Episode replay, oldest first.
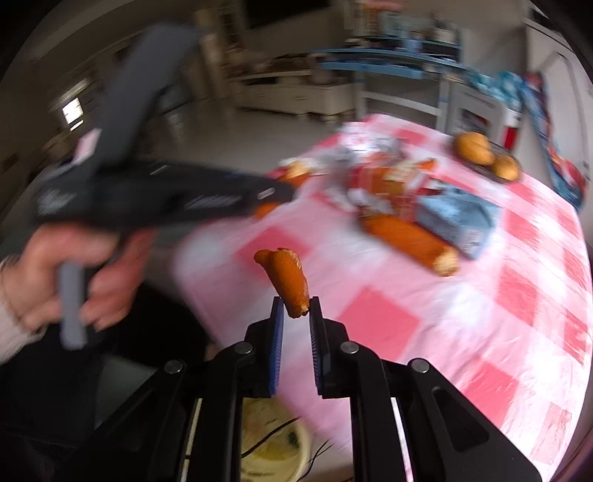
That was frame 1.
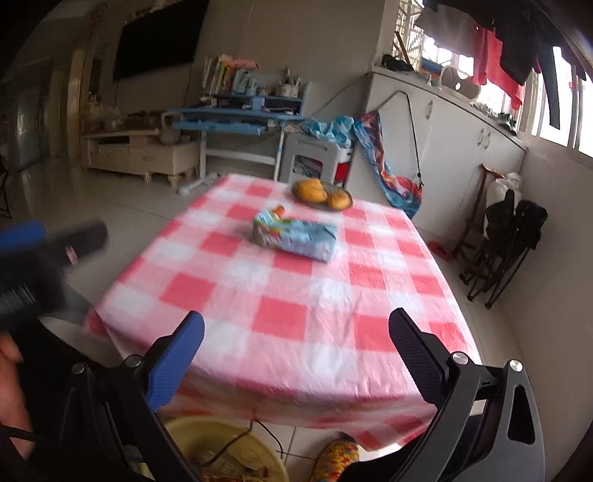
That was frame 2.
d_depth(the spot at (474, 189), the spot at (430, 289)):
790 millimetres
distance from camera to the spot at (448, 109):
903 millimetres
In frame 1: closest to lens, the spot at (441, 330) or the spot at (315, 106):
The spot at (441, 330)
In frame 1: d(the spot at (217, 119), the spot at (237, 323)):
2555 millimetres
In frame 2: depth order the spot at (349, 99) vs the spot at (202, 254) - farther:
The spot at (349, 99)
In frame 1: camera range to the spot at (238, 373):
64 millimetres
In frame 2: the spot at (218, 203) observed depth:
419 millimetres
